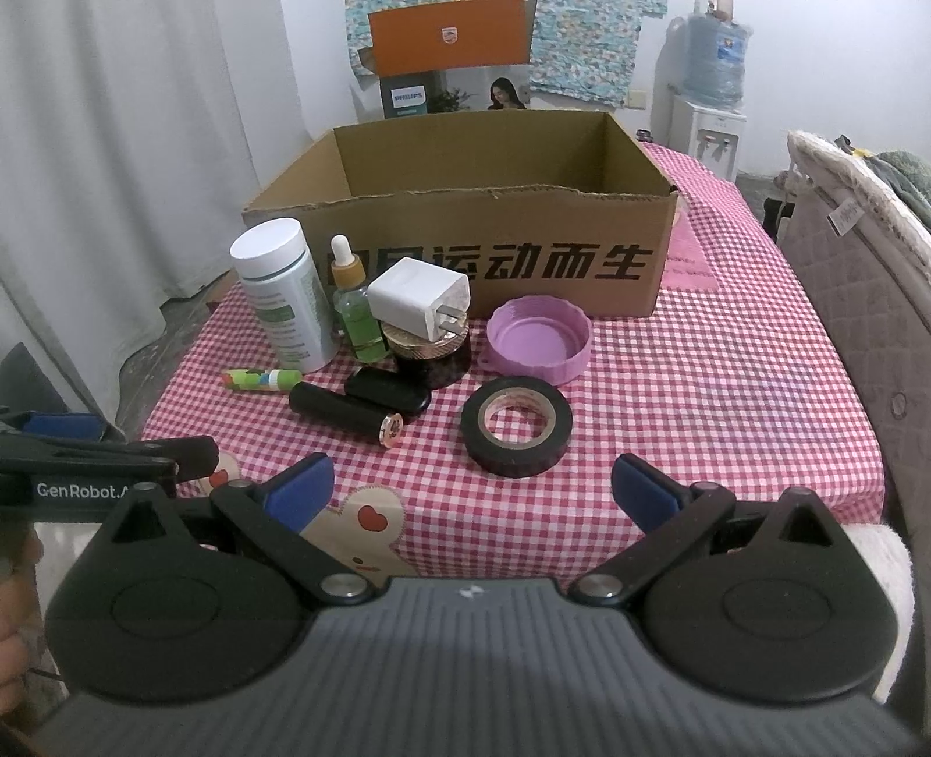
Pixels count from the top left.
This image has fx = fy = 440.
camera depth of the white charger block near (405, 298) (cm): 25.2
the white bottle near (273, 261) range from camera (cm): 25.0
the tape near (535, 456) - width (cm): 6.6
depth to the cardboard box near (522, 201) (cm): 26.4
